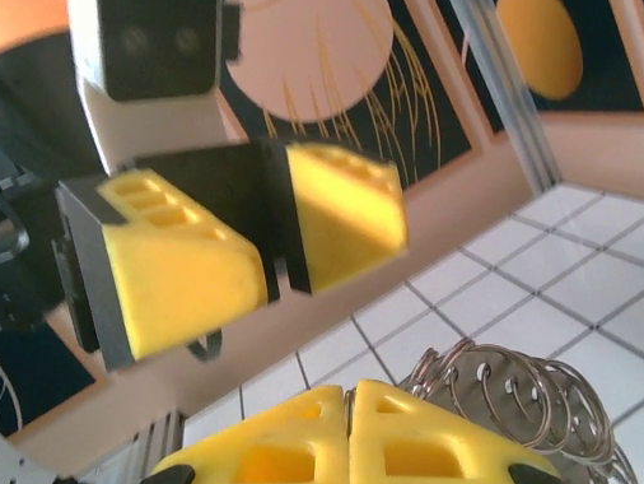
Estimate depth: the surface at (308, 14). Depth: 0.720 m.
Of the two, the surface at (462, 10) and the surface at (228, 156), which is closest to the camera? The surface at (228, 156) sits closer.
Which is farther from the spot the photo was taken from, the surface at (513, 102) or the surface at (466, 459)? The surface at (513, 102), I'd say.
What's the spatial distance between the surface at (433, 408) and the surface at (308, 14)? roughly 0.734 m
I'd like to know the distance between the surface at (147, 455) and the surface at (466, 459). The distance is about 0.788 m.
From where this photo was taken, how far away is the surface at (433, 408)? Depth: 0.080 m.
